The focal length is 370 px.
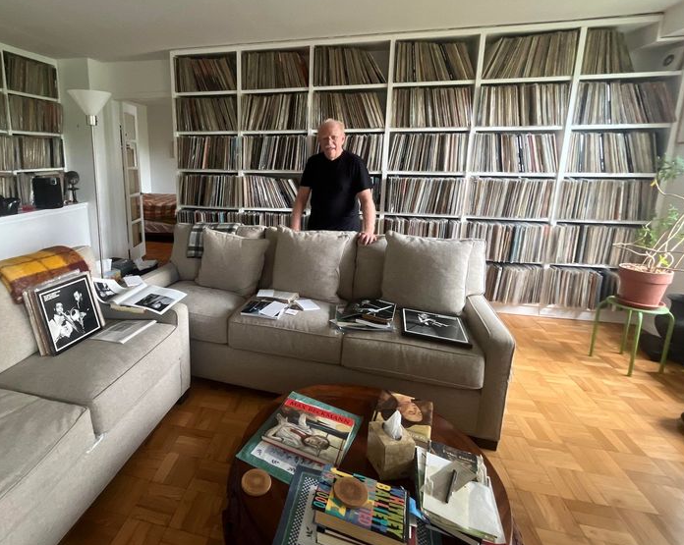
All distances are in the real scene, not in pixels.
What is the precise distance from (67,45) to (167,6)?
1486mm

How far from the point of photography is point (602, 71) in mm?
2811

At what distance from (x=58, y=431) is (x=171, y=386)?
2.18ft

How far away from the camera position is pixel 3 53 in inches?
120

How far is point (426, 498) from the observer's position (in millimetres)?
947

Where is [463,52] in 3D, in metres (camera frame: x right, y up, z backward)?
(0.95, 1.74, -2.93)

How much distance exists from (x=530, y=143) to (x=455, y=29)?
1.06 metres

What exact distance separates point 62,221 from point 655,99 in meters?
5.08

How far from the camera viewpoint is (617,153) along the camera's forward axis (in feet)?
9.49

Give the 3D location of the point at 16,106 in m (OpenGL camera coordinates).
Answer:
(-2.94, 1.50, -3.18)

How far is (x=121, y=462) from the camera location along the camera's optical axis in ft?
4.58

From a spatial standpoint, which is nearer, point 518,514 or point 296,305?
point 518,514

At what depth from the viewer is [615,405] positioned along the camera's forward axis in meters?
2.09

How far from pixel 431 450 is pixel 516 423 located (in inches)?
39.6

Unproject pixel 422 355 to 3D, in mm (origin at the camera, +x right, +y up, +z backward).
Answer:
(350, -367, -1674)

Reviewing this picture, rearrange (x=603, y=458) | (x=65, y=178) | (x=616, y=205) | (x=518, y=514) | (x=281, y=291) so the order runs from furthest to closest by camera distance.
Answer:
(x=65, y=178) > (x=616, y=205) > (x=281, y=291) > (x=603, y=458) > (x=518, y=514)

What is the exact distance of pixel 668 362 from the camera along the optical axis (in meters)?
2.58

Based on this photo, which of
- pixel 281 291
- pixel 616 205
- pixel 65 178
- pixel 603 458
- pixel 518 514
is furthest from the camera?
pixel 65 178

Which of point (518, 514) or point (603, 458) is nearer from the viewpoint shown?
point (518, 514)

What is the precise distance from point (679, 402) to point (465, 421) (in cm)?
136

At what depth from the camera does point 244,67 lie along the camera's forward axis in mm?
3248

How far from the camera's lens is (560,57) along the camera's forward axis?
2.82m
